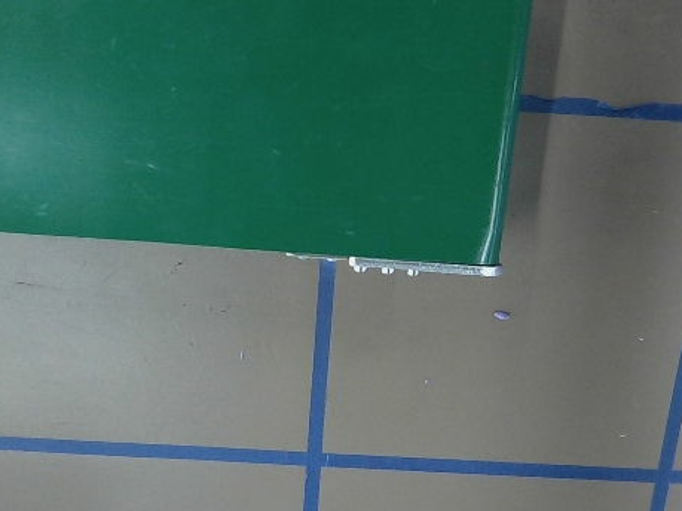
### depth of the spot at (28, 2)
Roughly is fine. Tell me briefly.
It's about 332mm away.

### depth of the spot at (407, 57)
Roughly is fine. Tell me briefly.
It's about 341mm away.

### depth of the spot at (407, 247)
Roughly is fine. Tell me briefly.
It's about 356mm away.

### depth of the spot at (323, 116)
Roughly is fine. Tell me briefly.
It's about 345mm away.

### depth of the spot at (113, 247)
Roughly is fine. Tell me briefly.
It's about 424mm away.

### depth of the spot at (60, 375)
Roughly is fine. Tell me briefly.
It's about 439mm away.

